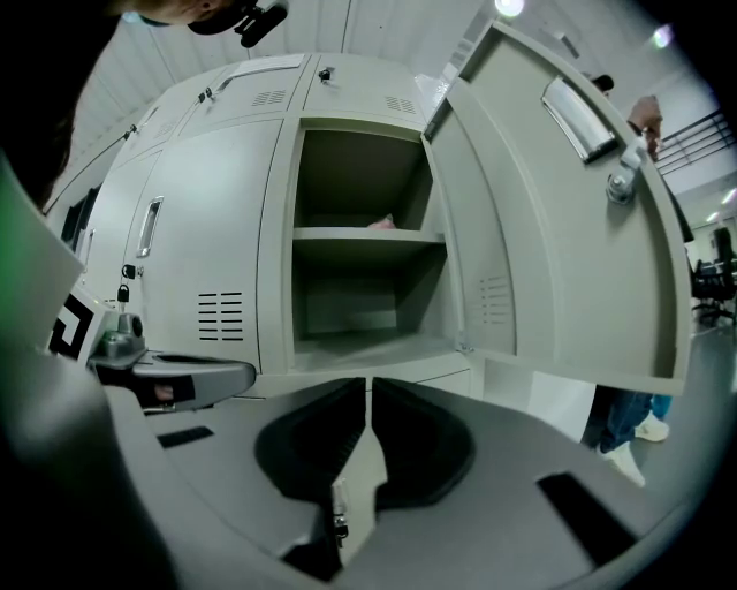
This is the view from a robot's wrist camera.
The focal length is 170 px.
> what is distance of the point at (473, 248) to the camera
The point at (473, 248) sits about 21.7 centimeters away.
> Can you measure the point at (348, 387) to the point at (473, 248)?
Just about 23.3 centimeters.
> Estimate depth: the point at (350, 440).
Depth: 8.7 centimeters.
> Is distance camera to the point at (348, 387) smaller than 20 centimeters? Return a boolean.
True
> Determine whether the point at (501, 249) is positioned farther from the camera than the point at (434, 205). Return a boolean.
False
> Estimate depth: the point at (492, 361).
24.0 centimeters.
> How much is the distance from the point at (501, 249) to the point at (434, 205)?
Looks like 23.2 centimeters.
